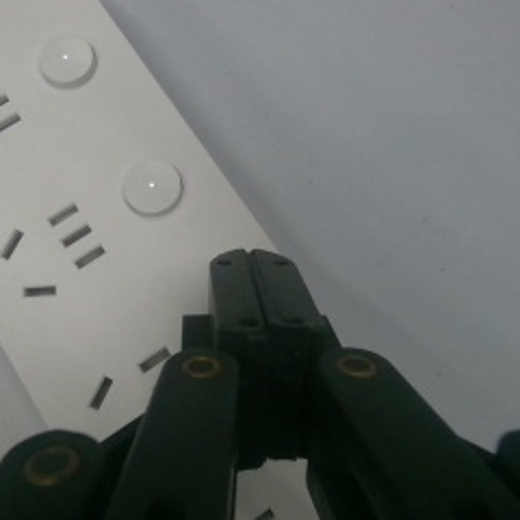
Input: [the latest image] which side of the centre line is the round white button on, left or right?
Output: Left.
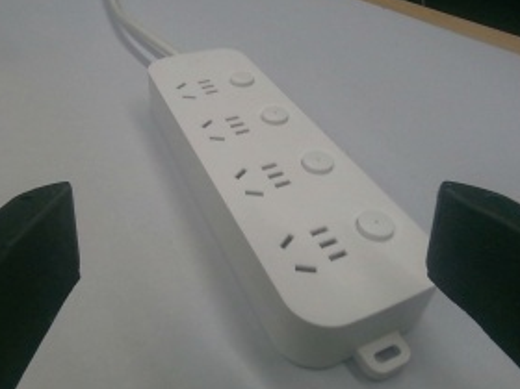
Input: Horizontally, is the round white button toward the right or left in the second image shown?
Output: Right.
